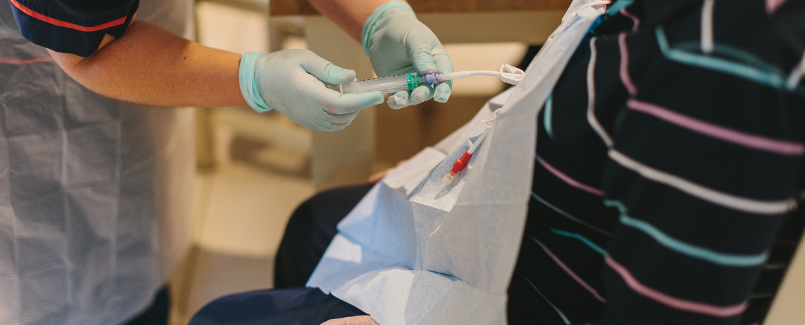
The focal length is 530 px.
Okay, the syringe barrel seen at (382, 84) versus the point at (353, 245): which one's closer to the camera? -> The syringe barrel seen at (382, 84).
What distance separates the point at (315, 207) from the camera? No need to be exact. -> 73 cm.
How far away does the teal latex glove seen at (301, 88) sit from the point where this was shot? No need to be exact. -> 54 cm.
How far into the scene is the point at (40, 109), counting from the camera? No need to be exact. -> 58 cm.
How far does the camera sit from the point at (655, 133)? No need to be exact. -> 37 cm.
